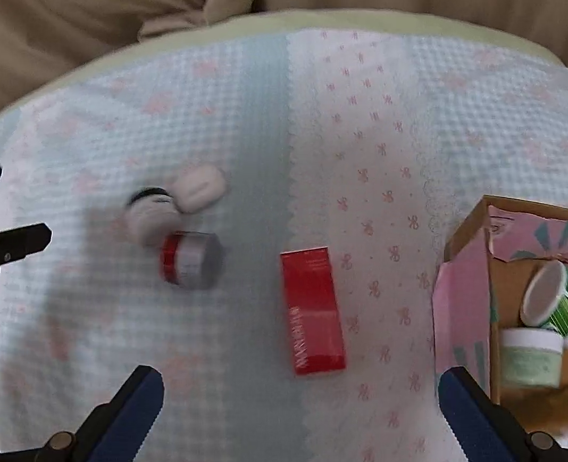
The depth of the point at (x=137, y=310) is 11.7 in.
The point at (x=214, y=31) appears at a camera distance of 19.5 in.
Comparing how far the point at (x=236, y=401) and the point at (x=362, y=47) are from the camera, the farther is the point at (x=362, y=47).
